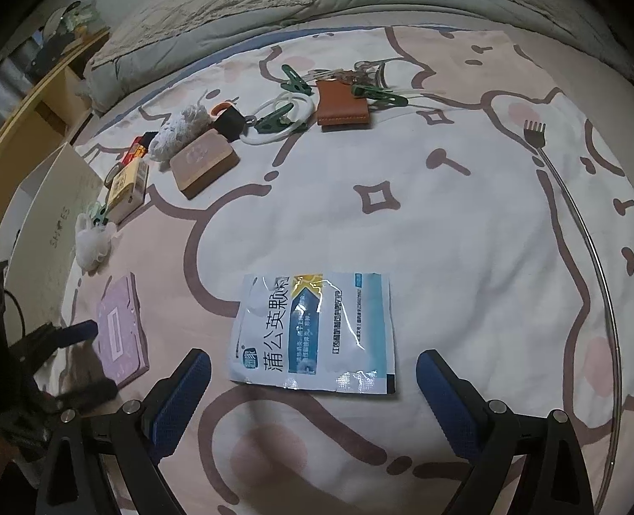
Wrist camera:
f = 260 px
- distance from camera to the brown leather pouch near (341,102)? (Unit: meters)
- 0.207 m.
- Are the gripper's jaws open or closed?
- Open, with the jaws apart
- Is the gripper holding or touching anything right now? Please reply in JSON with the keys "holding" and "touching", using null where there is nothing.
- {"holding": null, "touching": null}
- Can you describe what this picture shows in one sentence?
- A black gripper is positioned over a patterned white and beige cloth on which a white and blue packet with Chinese writing lies, with a long-handled fork-like tool to the right and assorted small items such as green clips, a brown pouch and small boxes around the far and left sides.
